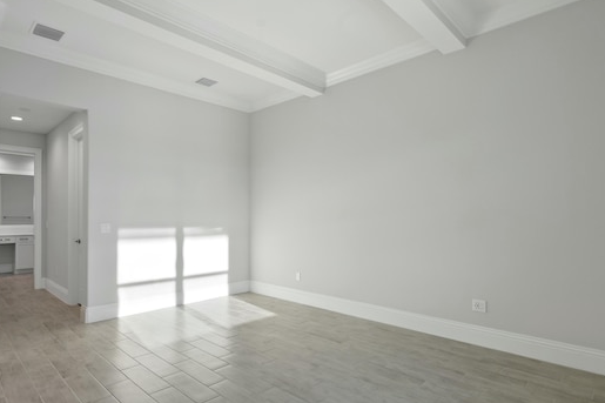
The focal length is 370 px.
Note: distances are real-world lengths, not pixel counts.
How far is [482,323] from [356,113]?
2752 millimetres

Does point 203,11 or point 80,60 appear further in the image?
point 80,60

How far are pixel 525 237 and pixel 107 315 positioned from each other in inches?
180

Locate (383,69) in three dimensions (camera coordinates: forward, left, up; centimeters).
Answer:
(452, -94, 155)

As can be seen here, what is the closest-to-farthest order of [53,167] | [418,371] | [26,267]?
[418,371] < [53,167] < [26,267]

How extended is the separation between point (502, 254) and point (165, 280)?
4.02 m

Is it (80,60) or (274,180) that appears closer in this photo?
(80,60)

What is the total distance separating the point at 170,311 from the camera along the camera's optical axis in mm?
4682

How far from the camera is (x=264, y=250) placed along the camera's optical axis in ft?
19.2

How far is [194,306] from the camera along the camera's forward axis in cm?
500

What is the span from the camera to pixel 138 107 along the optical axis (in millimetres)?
4701

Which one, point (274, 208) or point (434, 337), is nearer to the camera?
point (434, 337)

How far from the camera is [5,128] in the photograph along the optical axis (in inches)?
218

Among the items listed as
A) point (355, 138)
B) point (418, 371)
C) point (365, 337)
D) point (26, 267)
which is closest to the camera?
point (418, 371)

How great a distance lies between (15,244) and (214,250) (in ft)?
17.4

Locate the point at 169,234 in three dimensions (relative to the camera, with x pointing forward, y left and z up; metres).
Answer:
(4.99, 1.85, -0.46)

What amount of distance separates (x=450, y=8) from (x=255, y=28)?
70.5 inches

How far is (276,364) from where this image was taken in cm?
308

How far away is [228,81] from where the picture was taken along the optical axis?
5.11m

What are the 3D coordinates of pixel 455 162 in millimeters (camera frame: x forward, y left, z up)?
(3908, -1542, 388)

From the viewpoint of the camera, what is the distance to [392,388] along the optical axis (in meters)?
2.73

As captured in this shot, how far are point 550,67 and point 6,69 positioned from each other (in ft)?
17.0

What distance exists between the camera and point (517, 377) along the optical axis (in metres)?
2.96
